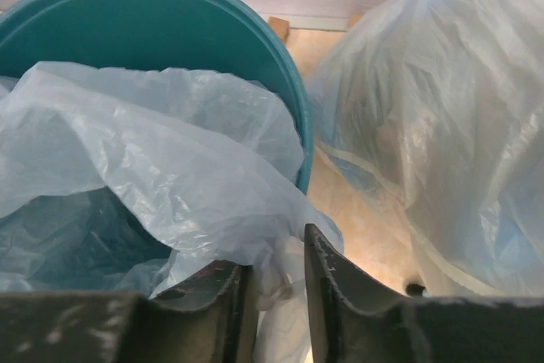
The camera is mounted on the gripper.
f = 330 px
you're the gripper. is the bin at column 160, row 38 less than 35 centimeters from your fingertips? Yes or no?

yes

